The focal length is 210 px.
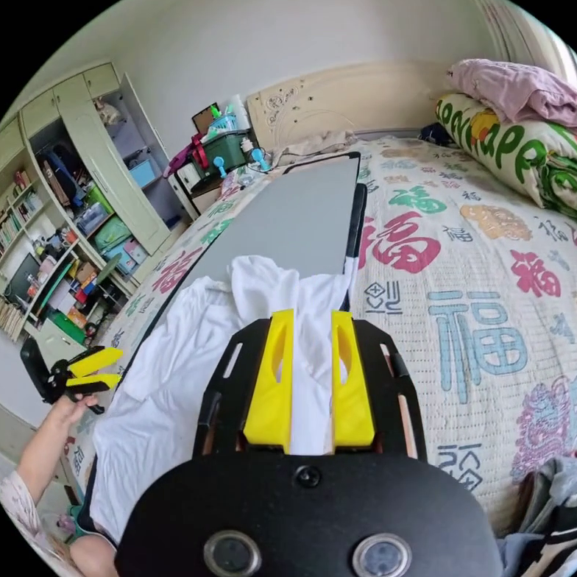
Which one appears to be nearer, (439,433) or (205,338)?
(439,433)

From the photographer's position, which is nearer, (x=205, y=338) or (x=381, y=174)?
(x=205, y=338)

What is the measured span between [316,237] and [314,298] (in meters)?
0.380

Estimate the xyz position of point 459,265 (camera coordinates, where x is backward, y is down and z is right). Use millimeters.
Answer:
(-538, -94, 546)

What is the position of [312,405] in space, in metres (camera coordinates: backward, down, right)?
(-0.381, 0.236, 0.046)

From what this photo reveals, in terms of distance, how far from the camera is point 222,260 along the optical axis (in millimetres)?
1029

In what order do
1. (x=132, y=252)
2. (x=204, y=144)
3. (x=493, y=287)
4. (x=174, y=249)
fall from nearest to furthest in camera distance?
(x=493, y=287), (x=174, y=249), (x=204, y=144), (x=132, y=252)

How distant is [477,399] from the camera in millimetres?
283

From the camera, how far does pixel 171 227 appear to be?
4597 mm

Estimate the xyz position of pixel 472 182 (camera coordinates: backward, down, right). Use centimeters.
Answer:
(-91.3, -71.6, 110.8)

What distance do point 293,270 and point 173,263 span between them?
1.157 metres

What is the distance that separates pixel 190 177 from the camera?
3.173 metres

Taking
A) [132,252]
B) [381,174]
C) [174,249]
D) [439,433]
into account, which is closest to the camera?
[439,433]

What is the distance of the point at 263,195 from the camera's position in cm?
162.3

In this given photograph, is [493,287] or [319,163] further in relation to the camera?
[319,163]

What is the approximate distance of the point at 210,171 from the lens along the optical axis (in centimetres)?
309.3

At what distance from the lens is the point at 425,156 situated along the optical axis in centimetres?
139.9

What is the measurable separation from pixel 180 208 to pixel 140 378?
5108 millimetres

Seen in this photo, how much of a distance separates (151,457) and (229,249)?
3.156 feet

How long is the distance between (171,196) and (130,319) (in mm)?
4530

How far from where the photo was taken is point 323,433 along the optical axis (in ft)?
1.091

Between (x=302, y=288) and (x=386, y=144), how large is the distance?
224.9 cm

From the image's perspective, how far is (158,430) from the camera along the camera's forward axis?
0.474 metres
